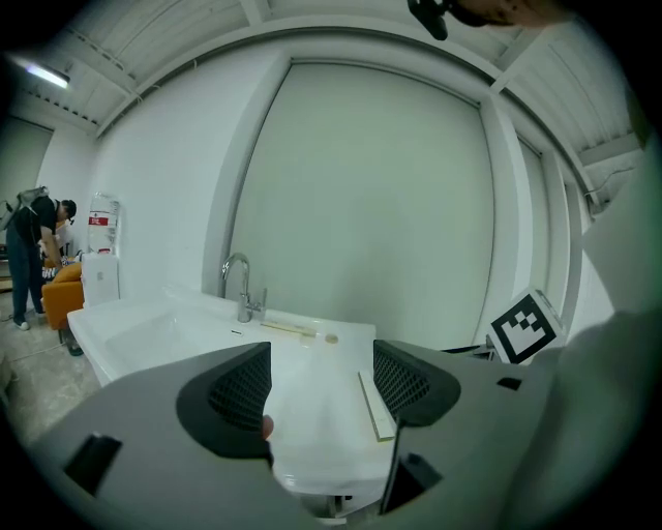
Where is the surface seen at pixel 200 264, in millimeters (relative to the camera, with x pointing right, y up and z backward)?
(-569, 4, -576)

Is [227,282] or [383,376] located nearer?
[383,376]

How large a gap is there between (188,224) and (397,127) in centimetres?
119.7

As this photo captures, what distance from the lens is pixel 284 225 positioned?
709 millimetres

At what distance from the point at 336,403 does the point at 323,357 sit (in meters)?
0.180

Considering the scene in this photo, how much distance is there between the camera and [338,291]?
72.0 cm

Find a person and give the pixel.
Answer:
[30,260]

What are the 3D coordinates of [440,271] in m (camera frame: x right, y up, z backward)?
(0.573, -0.033, -0.707)

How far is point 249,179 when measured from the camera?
27.59 inches

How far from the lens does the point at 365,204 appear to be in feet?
2.289

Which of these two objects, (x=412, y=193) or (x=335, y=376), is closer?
(x=335, y=376)

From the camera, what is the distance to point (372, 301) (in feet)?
2.362

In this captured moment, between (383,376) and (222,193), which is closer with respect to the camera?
(383,376)

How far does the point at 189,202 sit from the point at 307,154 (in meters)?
0.622

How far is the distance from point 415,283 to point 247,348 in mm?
792

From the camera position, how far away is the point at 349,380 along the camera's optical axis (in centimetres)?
36.1

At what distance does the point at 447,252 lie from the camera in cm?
70.2

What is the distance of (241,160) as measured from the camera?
0.659m
